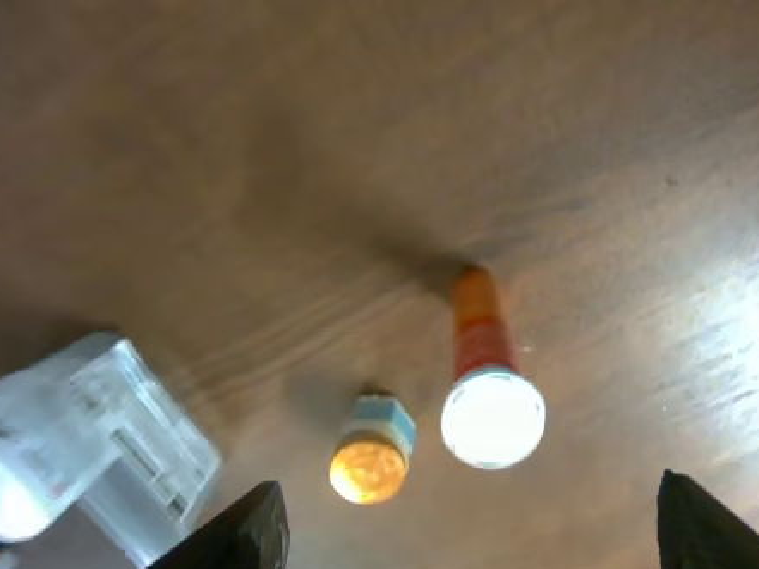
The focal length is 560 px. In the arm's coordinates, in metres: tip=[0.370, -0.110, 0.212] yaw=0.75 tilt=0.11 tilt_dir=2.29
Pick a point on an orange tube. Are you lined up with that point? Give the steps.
Orange tube: at (488, 368)
Where the gripper would land: (451, 245)
Offset right in the picture ≈ 0.013 m
Offset up in the picture ≈ -0.015 m
Picture right, in the arm's axes = (cos(yaw), sin(yaw)) = (cos(0.75), sin(0.75)) = (0.732, 0.682)
Picture up, in the arm's axes = (-sin(yaw), cos(yaw)) = (-0.682, 0.732)
Move = offset right × picture right + offset up × picture up = 0.013 × (0.732, 0.682) + (-0.015) × (-0.682, 0.732) = (0.020, -0.002) m
Goal = tip + move = (0.370, -0.110) + (0.020, -0.002) = (0.390, -0.112) m
Length of the move = √(0.020² + (-0.002)²) = 0.02010 m
Lined up (within 0.02 m)? 0.02010 ≥ 0.02, so no
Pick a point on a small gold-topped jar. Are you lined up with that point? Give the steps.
Small gold-topped jar: at (371, 451)
Where the gripper would land: (451, 245)
Offset right in the picture ≈ -0.040 m
Offset up in the picture ≈ -0.098 m
Picture right, in the arm's axes = (cos(yaw), sin(yaw)) = (cos(0.75), sin(0.75)) = (0.732, 0.682)
Picture up, in the arm's axes = (-sin(yaw), cos(yaw)) = (-0.682, 0.732)
Move = offset right × picture right + offset up × picture up = -0.040 × (0.732, 0.682) + (-0.098) × (-0.682, 0.732) = (0.038, -0.099) m
Goal = tip + move = (0.370, -0.110) + (0.038, -0.099) = (0.408, -0.209) m
Length of the move = √(0.038² + (-0.099)²) = 0.106 m
Lined up (within 0.02 m)? 0.106 ≥ 0.02, so no
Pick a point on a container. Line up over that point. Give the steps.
Container: at (165, 451)
Where the gripper would land: (451, 245)
Offset right in the picture ≈ -0.151 m
Offset up in the picture ≈ -0.103 m
Picture right, in the arm's axes = (cos(yaw), sin(yaw)) = (cos(0.75), sin(0.75)) = (0.732, 0.682)
Picture up, in the arm's axes = (-sin(yaw), cos(yaw)) = (-0.682, 0.732)
Move = offset right × picture right + offset up × picture up = -0.151 × (0.732, 0.682) + (-0.103) × (-0.682, 0.732) = (-0.040, -0.178) m
Goal = tip + move = (0.370, -0.110) + (-0.040, -0.178) = (0.330, -0.288) m
Length of the move = √((-0.040)² + (-0.178)²) = 0.182 m
Lined up before moving (within 0.02 m)? 0.182 ≥ 0.02, so no
